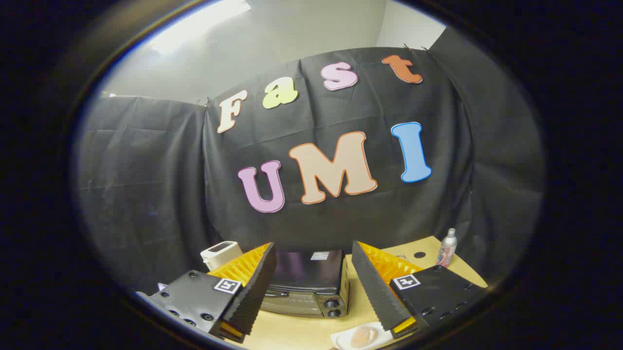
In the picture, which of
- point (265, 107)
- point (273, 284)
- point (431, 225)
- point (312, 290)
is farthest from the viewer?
point (265, 107)

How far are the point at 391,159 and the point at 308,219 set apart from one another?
0.520 meters

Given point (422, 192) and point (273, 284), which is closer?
point (273, 284)

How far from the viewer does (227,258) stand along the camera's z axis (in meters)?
0.597

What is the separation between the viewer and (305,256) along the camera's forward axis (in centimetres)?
46.2

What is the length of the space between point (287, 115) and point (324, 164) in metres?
0.374

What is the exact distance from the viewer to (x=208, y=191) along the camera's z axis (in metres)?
0.913

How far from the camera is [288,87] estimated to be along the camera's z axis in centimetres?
78.5

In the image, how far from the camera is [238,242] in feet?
3.028

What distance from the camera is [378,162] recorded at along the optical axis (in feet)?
2.244

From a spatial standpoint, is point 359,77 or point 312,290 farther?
point 359,77

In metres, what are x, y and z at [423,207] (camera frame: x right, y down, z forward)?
(0.524, 0.148, 0.641)

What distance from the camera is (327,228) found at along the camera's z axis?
0.761 m

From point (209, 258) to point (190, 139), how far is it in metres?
0.924

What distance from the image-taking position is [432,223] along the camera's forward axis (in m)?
0.631

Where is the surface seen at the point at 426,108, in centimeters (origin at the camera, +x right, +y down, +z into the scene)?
(57.0, -43.6, 59.3)

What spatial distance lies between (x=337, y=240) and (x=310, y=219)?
18.2cm

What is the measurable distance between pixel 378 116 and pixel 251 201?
0.862 meters

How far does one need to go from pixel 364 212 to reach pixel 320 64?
1023 mm

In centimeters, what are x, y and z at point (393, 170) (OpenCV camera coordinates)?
(35.2, -5.5, 67.0)

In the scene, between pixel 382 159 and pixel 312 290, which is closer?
pixel 312 290

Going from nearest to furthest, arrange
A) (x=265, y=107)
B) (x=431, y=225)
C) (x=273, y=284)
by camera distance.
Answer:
(x=273, y=284), (x=431, y=225), (x=265, y=107)

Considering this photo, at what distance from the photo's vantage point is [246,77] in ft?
2.851
